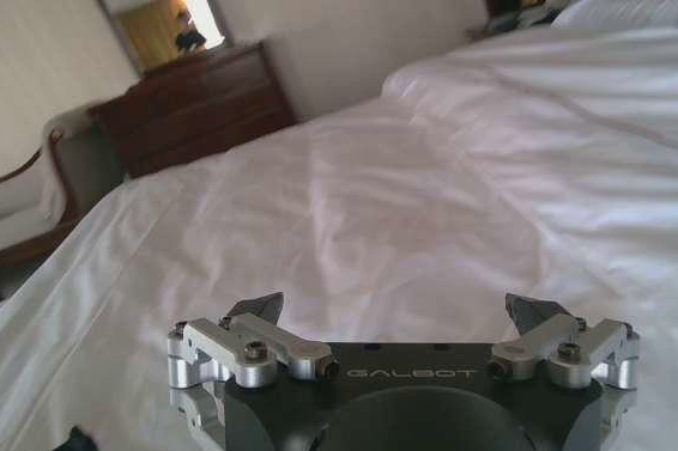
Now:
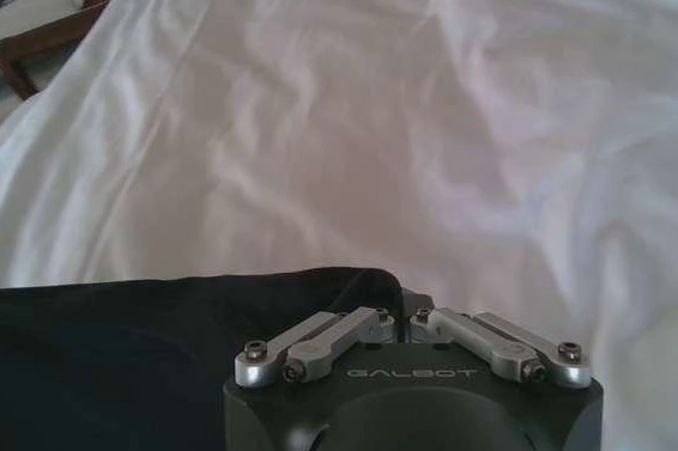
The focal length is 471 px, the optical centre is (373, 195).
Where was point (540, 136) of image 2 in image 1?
[352, 287]
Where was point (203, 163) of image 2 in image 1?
[132, 331]
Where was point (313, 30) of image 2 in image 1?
[229, 230]
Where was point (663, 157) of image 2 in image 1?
[415, 291]
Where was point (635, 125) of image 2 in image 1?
[404, 273]
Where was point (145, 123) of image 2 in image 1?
[94, 308]
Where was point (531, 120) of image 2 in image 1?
[349, 277]
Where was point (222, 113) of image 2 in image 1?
[153, 295]
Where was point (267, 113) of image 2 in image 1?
[185, 291]
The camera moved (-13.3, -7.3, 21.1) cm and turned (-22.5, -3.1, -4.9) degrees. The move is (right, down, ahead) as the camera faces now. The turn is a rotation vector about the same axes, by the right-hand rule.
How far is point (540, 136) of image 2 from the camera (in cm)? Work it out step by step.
In image 1: (352, 287)
Lens distortion: small
With the camera's turn undone = (352, 287) rotated by (22.5, 3.1, 4.9) degrees = (378, 99)
Shift in x = 378 - 540 = -162 px
Pixels from centre = 378 - 373 = 5 px
Depth = (focal length * move right - pixels from centre * move ahead) / shift = (471 * (-13.3) - 5 * 21.1) / (-162) = (-6264.3 - 105.5) / (-162) = -6369.8 / (-162) = 39.3 cm
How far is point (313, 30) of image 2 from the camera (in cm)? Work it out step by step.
In image 1: (229, 230)
Lens distortion: small
With the camera's turn undone = (229, 230) rotated by (22.5, 3.1, 4.9) degrees = (255, 29)
Shift in x = 255 - 313 = -58 px
Pixels from centre = 255 - 373 = -118 px
Depth = (focal length * move right - pixels from centre * move ahead) / shift = (471 * (-13.3) - (-118) * 21.1) / (-58) = (-6264.3 - (-2489.8)) / (-58) = -3774.5 / (-58) = 65.1 cm
